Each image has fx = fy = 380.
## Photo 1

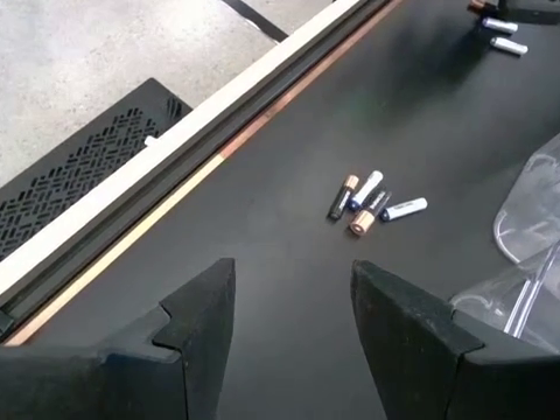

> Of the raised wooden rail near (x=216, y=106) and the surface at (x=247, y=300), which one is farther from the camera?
raised wooden rail near (x=216, y=106)
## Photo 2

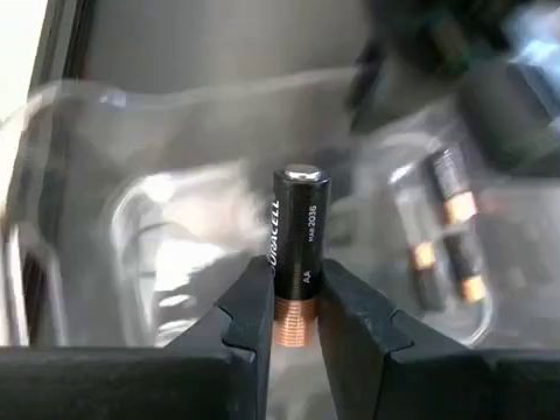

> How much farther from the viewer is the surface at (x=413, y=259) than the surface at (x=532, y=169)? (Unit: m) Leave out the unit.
0.144
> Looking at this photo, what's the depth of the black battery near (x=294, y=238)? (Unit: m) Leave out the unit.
0.091
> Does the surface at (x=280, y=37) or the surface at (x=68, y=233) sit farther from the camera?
surface at (x=280, y=37)
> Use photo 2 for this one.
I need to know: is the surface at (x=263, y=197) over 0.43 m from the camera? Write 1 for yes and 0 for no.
0
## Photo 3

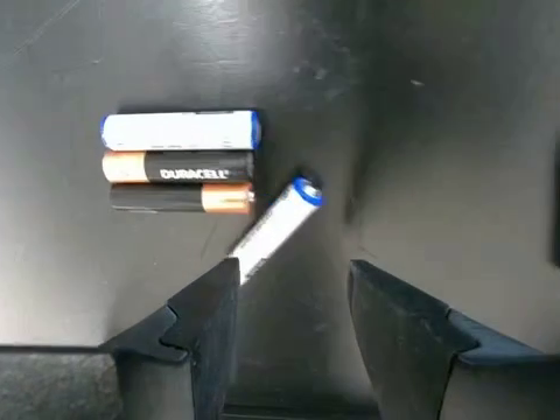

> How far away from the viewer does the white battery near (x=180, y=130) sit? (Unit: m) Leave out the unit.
0.096
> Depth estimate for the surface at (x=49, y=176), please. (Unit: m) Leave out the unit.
0.116
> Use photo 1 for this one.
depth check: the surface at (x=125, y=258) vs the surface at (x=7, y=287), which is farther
surface at (x=125, y=258)
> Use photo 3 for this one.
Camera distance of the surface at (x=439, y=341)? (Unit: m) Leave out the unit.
0.063
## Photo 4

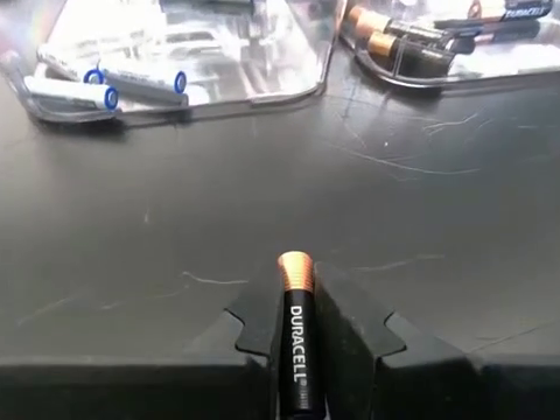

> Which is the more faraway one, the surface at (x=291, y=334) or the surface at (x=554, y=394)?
surface at (x=291, y=334)
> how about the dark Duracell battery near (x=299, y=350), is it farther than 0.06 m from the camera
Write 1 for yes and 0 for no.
1
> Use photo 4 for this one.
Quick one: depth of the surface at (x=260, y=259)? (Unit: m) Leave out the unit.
0.165
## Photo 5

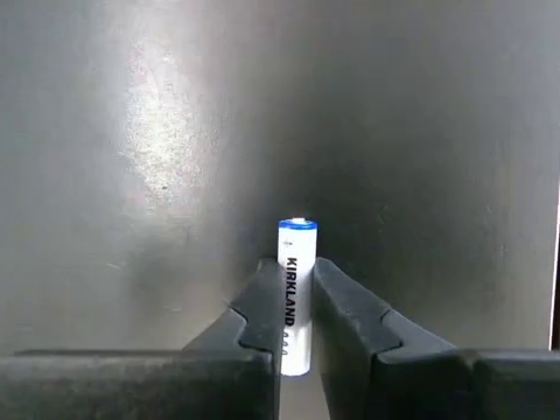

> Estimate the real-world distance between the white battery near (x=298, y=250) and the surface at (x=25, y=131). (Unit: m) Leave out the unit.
0.078
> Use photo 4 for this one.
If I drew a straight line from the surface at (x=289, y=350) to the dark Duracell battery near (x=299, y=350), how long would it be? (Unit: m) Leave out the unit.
0.002
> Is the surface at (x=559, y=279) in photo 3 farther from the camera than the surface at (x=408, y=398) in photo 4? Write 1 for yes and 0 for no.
1
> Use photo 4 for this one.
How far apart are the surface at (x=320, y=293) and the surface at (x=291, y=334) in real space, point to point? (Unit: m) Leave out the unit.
0.012
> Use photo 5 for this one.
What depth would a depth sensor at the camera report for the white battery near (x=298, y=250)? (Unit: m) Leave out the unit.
0.085
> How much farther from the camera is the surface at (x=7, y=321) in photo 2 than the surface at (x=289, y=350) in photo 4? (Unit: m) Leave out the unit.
0.121
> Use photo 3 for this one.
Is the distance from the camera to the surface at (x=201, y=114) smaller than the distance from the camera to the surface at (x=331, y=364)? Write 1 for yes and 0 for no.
1
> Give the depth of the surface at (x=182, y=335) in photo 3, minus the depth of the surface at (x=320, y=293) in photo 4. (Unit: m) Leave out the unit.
-0.027
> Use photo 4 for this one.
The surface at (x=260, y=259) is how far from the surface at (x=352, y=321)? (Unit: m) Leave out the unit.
0.097
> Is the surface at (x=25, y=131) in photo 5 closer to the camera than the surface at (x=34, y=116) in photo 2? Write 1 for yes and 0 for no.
1
